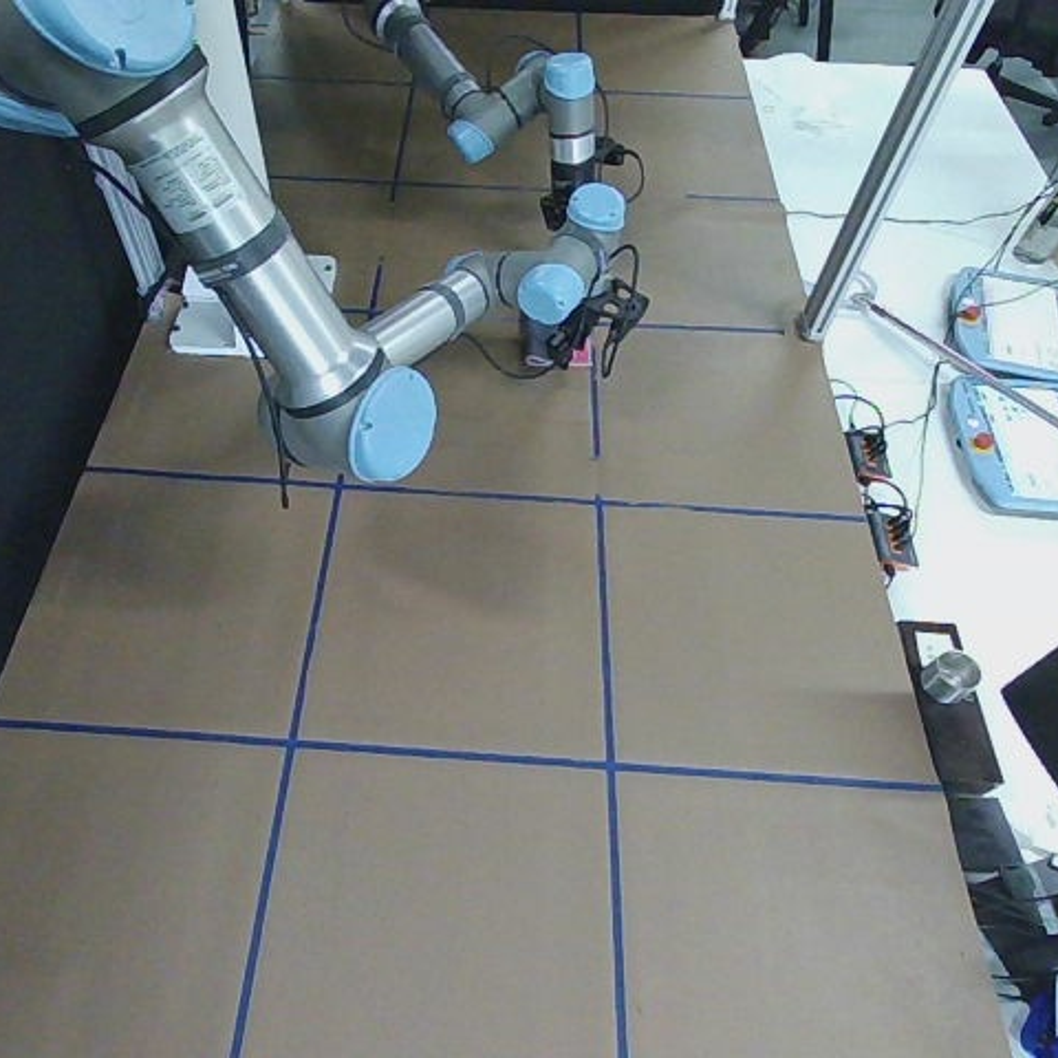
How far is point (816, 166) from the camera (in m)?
1.930
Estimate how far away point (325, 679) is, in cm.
106.9
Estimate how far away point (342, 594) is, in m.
1.144
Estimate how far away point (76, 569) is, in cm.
116.0
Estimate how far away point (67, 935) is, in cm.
89.7
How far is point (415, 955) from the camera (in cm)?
88.7
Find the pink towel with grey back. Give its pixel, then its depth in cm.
(585, 355), 139.7 cm
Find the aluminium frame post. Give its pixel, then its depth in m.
(948, 42), 1.026 m
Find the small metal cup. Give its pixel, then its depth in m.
(953, 677), 1.079 m
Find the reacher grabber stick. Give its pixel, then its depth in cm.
(862, 289), 164.9 cm
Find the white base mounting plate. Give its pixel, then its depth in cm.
(197, 325), 142.4 cm
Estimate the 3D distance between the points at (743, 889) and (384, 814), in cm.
42.0
